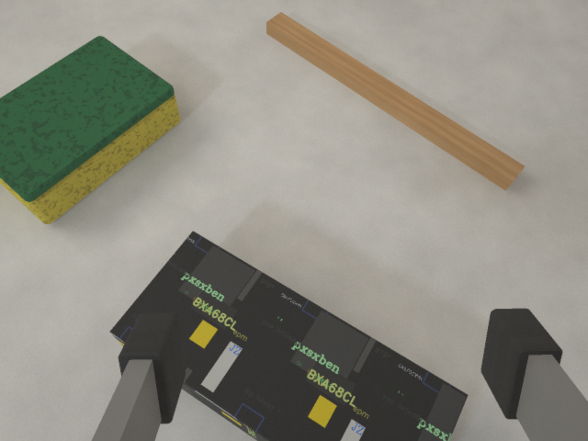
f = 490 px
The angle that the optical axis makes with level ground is 61 deg.
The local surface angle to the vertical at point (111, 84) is 90 deg.
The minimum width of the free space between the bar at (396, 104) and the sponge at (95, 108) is 0.096 m.
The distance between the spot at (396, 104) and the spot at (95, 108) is 0.181 m.
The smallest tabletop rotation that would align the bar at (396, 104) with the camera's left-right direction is 41 deg.
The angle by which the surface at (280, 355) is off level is 0 deg.
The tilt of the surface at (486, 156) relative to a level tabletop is 0 deg.
